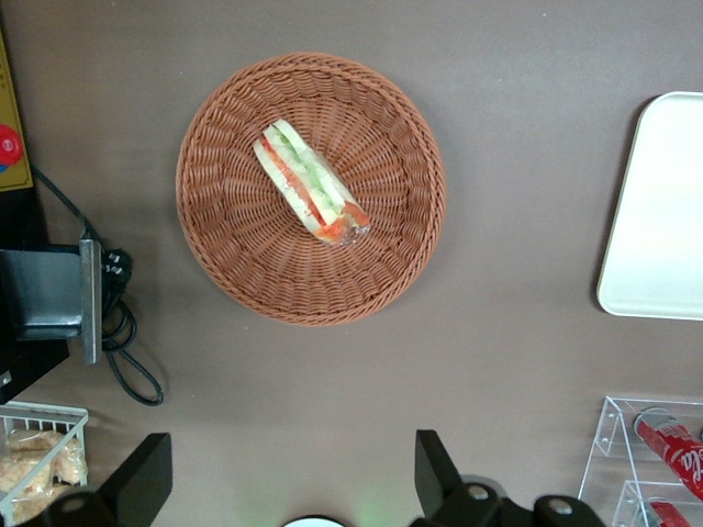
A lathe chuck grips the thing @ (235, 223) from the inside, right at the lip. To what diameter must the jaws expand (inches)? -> 10.8
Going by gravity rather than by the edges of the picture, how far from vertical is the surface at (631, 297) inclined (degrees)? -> 90
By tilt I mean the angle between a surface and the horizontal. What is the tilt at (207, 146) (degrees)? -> 60
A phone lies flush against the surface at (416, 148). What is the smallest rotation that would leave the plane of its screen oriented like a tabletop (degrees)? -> 64
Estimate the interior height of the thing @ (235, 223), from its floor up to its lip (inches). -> 1.7
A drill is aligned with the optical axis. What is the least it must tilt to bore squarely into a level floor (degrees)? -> 16
